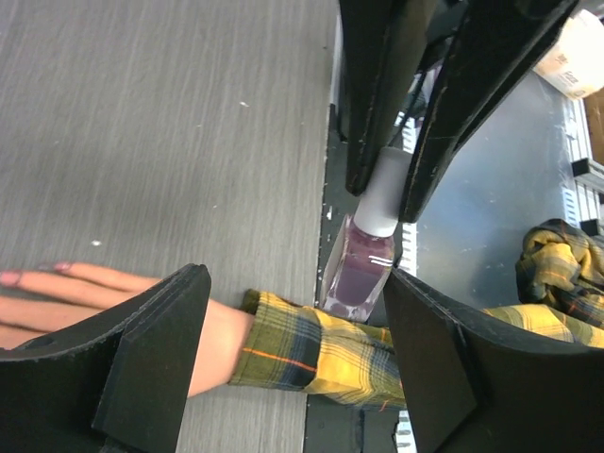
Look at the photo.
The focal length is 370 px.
Q: vector from the fingertips to the small purple polish bottle, camera axes (x right, y up, z backward), in centimetres?
A: 2.4, 0.5, 1.3
